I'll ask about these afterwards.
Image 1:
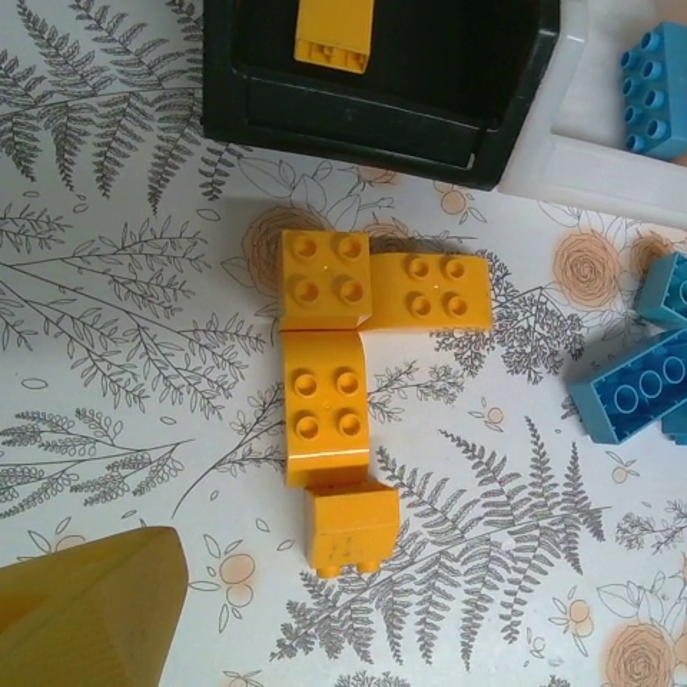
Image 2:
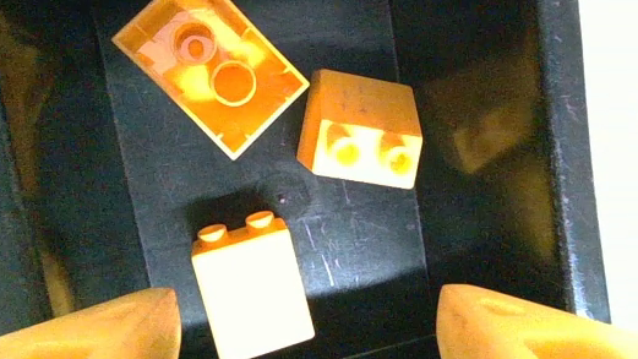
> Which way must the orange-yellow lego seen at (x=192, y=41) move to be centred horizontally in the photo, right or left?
right
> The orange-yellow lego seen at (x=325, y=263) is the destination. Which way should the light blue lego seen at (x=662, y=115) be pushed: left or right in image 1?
left
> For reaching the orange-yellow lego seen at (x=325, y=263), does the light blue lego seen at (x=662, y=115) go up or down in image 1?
down
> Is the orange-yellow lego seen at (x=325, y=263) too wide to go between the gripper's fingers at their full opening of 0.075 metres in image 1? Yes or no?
no
